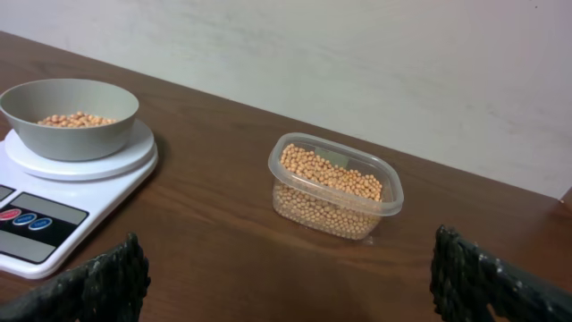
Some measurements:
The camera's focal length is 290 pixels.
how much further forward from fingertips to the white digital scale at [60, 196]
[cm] 15.8 centimetres
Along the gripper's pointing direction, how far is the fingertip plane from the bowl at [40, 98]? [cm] 24.0 centimetres
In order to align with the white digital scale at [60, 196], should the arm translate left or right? left
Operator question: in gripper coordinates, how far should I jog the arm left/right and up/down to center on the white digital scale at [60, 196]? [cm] left by 21.0 centimetres / down by 7.2 centimetres
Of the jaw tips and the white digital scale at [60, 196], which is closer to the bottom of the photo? the jaw tips
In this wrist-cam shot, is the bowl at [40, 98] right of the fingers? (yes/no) no
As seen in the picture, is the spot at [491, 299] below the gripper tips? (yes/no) yes
